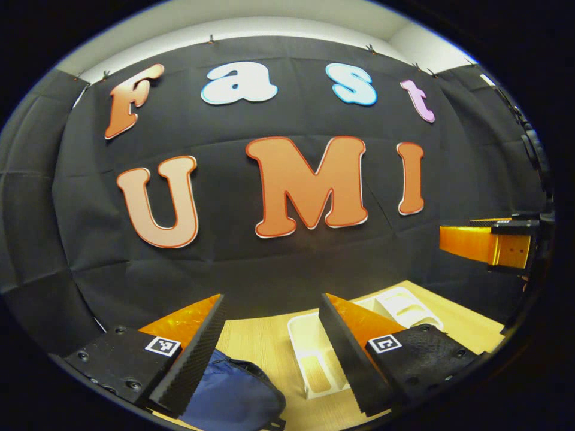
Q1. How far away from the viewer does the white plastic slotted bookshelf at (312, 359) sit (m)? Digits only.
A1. 0.40

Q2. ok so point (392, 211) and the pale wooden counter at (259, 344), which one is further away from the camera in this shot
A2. point (392, 211)

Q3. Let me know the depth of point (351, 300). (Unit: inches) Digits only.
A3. 28

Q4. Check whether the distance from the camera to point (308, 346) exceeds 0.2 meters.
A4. yes

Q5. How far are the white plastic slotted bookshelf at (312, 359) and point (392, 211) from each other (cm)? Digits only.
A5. 60

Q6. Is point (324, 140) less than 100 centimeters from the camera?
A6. yes

